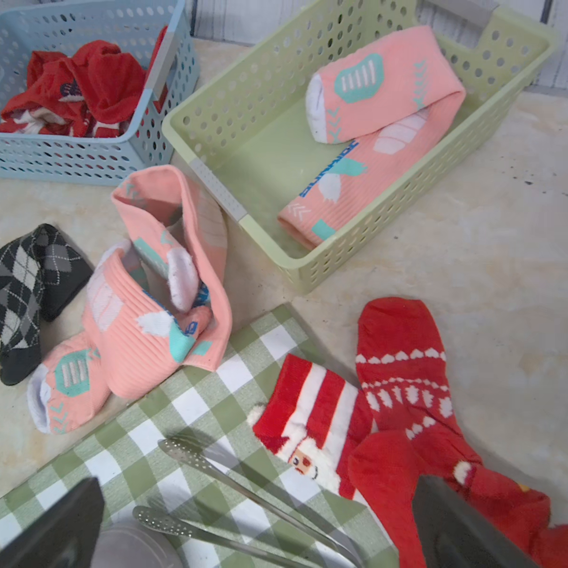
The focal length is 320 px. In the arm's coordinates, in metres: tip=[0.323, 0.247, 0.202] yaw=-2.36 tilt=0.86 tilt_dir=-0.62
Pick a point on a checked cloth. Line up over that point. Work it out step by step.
Checked cloth: pixel (198, 407)
Spot straight below the gripper: (302, 455)
Gap right in the image ≈ -0.090 m
Gap up in the image ≈ 0.034 m
Image right, in the arm's axes = (cos(yaw), sin(yaw)) = (cos(-2.36), sin(-2.36)) = (-0.710, -0.704)
Image up, in the arm's axes = (-sin(yaw), cos(yaw)) = (0.704, -0.710)
Move = gap right · image right + gap up · image up = -0.090 · (-0.710, -0.704) + 0.034 · (0.704, -0.710) = (0.088, 0.039) m
Target = tip + move = (0.323, 0.247) + (0.088, 0.039) = (0.411, 0.286) m
Distance to move = √(0.088² + 0.039²) = 0.096 m
Lined up already (within 0.02 m)? 0.096 ≥ 0.02, so no
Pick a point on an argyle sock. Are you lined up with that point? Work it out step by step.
Argyle sock: pixel (31, 277)
Spot straight below the gripper: (302, 455)
Gap right in the image ≈ -0.295 m
Gap up in the image ≈ 0.166 m
Image right, in the arm's axes = (cos(yaw), sin(yaw)) = (cos(-2.36), sin(-2.36)) = (-0.710, -0.704)
Image up, in the arm's axes = (-sin(yaw), cos(yaw)) = (0.704, -0.710)
Move = gap right · image right + gap up · image up = -0.295 · (-0.710, -0.704) + 0.166 · (0.704, -0.710) = (0.326, 0.090) m
Target = tip + move = (0.323, 0.247) + (0.326, 0.090) = (0.649, 0.337) m
Distance to move = √(0.326² + 0.090²) = 0.338 m
Lined up (within 0.02 m)? 0.338 ≥ 0.02, so no
